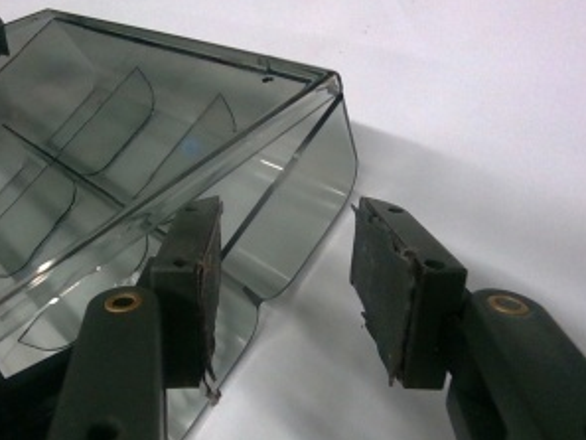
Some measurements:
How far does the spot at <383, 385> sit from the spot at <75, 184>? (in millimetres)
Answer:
167 mm.
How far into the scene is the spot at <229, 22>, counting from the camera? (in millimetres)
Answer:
241 mm.
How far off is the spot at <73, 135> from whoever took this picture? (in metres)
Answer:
0.224 m.
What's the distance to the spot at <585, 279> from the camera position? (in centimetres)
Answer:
12.7 cm.
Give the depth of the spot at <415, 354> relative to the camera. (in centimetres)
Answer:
8.0 cm.
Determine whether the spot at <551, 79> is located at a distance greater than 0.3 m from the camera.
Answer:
No.
